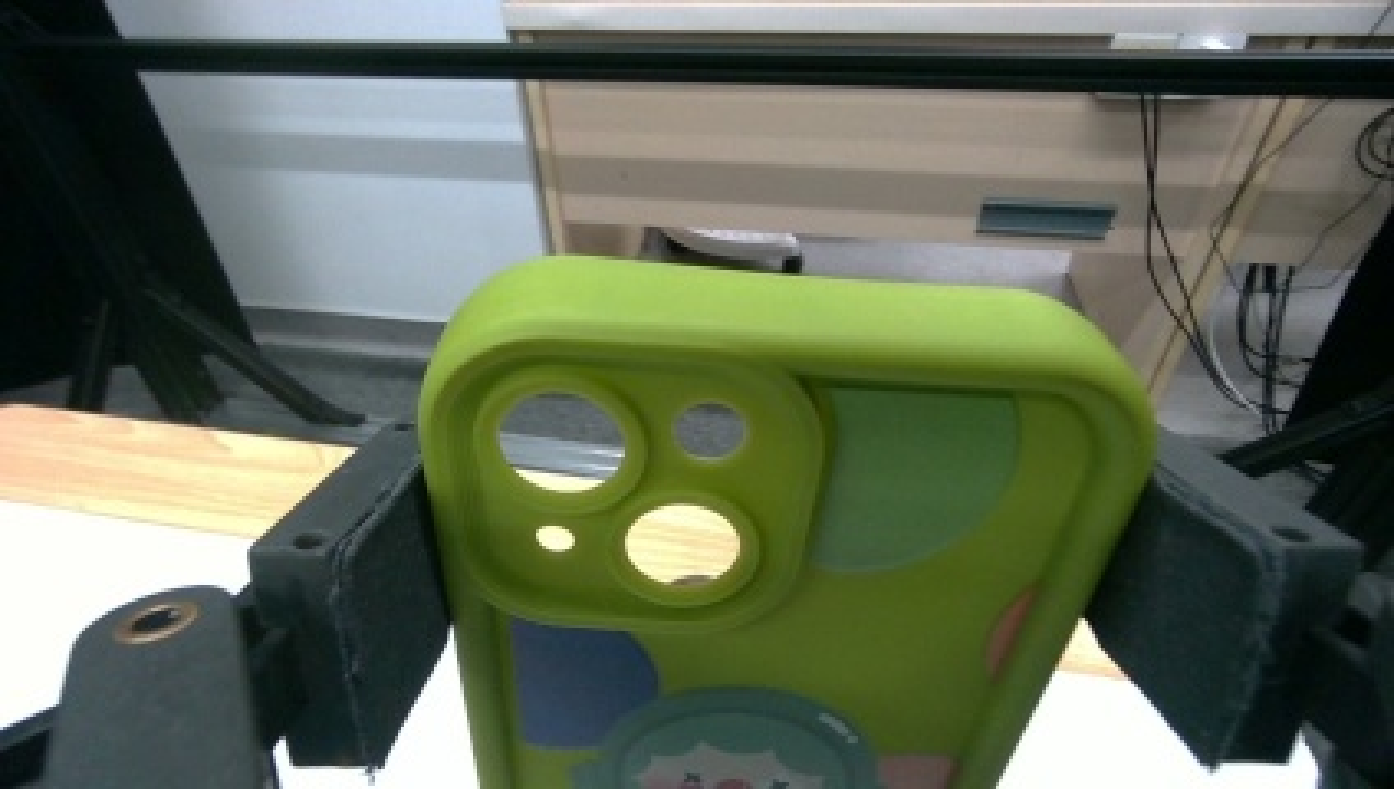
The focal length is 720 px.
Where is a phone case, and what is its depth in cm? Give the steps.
Location: (770, 613)
Opposite edges: (438, 522), (1122, 522)
Apparent size = 1122 − 438 = 684 px
Actual size ≈ 7.4 cm
Depth = focal length × actual size ÷ apparent size = 720 × 7.4 ÷ 684 = 7.8 cm
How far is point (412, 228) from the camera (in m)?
1.47
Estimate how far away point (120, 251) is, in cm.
127.1
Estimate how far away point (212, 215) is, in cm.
156.0
